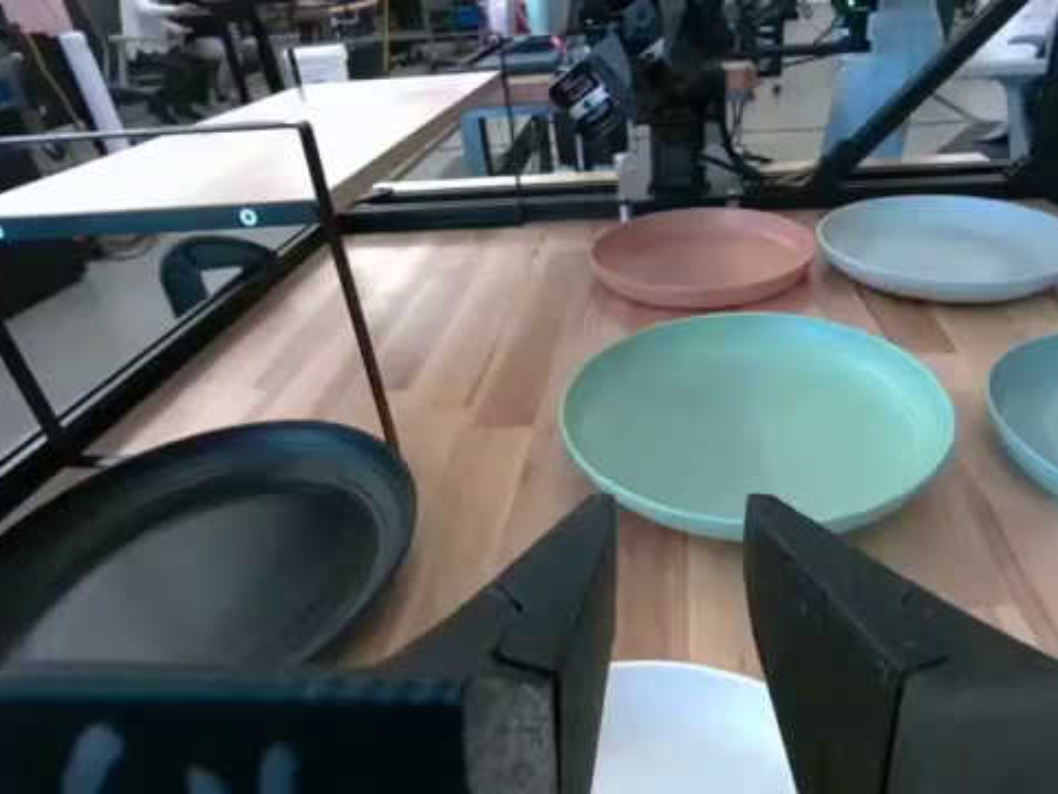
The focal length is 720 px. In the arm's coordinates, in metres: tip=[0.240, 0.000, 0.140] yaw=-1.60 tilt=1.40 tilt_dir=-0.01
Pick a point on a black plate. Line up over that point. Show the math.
Black plate: at (214, 554)
Going straight down, the gripper lands: below the picture
Gap right in the picture ≈ -0.219 m
Gap up in the picture ≈ 0.170 m
Picture right, in the arm's axes = (cos(yaw), sin(yaw)) = (cos(-1.60), sin(-1.60)) = (-0.029, -1.000)
Picture up, in the arm's axes = (-sin(yaw), cos(yaw)) = (1.000, -0.029)
Move = gap right × picture right + gap up × picture up = -0.219 × (-0.029, -1.000) + 0.170 × (1.000, -0.029) = (0.176, 0.214) m
Goal = tip + move = (0.240, 0.000) + (0.176, 0.214) = (0.416, 0.214) m
Length of the move = √(0.176² + 0.214²) = 0.277 m
Lined up already (within 0.02 m)? 0.277 ≥ 0.02, so no
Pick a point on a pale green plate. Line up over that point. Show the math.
Pale green plate: at (739, 404)
Going straight down, the gripper lands: below the picture
Gap right in the picture ≈ 0.045 m
Gap up in the picture ≈ 0.281 m
Picture right, in the arm's axes = (cos(yaw), sin(yaw)) = (cos(-1.60), sin(-1.60)) = (-0.029, -1.000)
Picture up, in the arm's axes = (-sin(yaw), cos(yaw)) = (1.000, -0.029)
Move = gap right × picture right + gap up × picture up = 0.045 × (-0.029, -1.000) + 0.281 × (1.000, -0.029) = (0.280, -0.053) m
Goal = tip + move = (0.240, 0.000) + (0.280, -0.053) = (0.520, -0.053) m
Length of the move = √(0.280² + (-0.053)²) = 0.285 m
Lined up already (within 0.02 m)? 0.285 ≥ 0.02, so no
